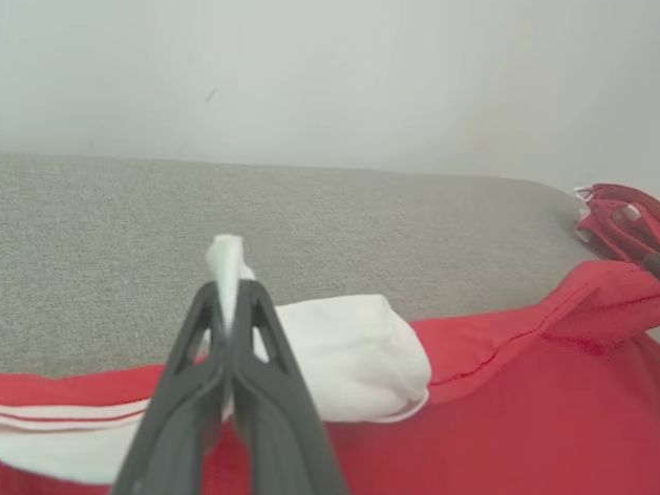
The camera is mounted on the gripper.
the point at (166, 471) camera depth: 62 millimeters.
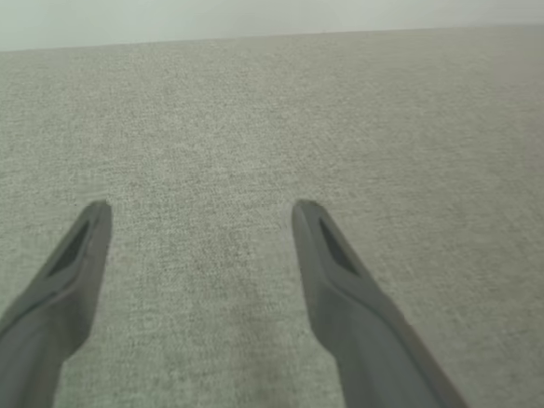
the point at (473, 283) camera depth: 161 millimeters.
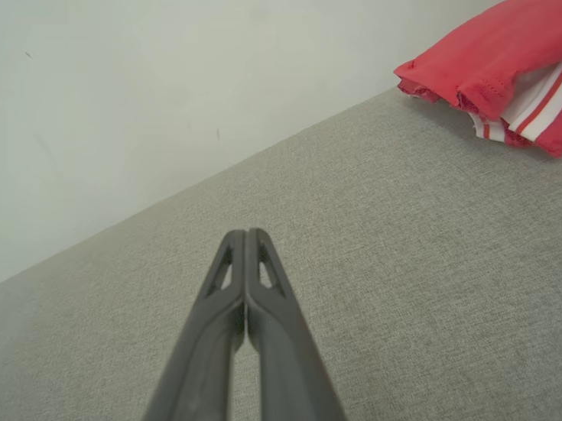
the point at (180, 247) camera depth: 342 millimeters.
